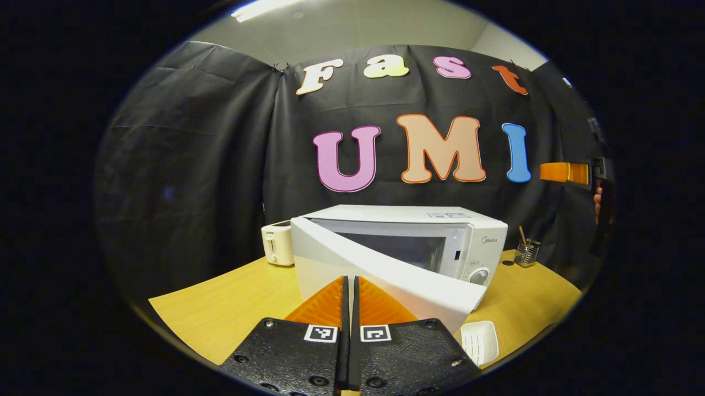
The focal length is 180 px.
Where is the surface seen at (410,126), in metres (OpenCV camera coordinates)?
(0.210, -0.308, 0.564)

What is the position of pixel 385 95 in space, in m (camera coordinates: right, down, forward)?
(0.140, -0.507, 0.613)

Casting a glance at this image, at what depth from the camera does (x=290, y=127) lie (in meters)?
0.80

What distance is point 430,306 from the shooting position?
3.73 inches

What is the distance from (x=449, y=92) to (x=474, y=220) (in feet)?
2.11

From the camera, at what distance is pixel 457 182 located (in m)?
0.54

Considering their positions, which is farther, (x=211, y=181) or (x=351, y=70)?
(x=351, y=70)

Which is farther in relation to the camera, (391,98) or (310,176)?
(310,176)

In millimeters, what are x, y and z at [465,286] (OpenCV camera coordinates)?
(85, 73, 98)

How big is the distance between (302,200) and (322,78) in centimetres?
76.3

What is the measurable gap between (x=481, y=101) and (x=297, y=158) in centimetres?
90.0

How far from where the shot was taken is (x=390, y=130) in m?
0.61

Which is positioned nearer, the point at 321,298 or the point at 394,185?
the point at 321,298

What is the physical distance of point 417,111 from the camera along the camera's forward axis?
56.3 centimetres

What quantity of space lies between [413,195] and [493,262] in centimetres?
40.2

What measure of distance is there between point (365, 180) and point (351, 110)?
360 mm

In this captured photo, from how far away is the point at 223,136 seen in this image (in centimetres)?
56.6

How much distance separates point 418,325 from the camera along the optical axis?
0.203ft

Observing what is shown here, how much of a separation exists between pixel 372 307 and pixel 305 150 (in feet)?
2.60

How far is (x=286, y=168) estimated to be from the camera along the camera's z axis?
0.81 m

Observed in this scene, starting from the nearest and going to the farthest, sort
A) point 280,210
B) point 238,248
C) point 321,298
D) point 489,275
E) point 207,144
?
point 321,298 → point 489,275 → point 207,144 → point 238,248 → point 280,210

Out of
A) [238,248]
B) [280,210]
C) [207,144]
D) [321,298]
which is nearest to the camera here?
[321,298]

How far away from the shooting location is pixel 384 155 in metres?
0.63
